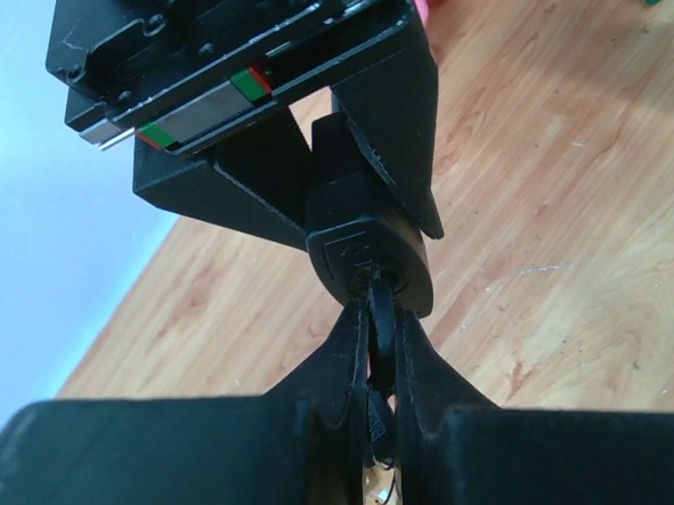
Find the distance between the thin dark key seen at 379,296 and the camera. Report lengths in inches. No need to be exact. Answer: 5 inches
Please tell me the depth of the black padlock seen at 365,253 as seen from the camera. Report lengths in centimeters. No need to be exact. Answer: 13 centimeters
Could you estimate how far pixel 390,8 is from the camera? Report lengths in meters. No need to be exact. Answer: 0.09 meters
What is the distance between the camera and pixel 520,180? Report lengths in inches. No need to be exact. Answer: 13 inches
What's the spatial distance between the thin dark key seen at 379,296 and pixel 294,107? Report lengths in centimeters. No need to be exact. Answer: 49 centimeters
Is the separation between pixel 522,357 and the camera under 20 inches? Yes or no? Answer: Yes
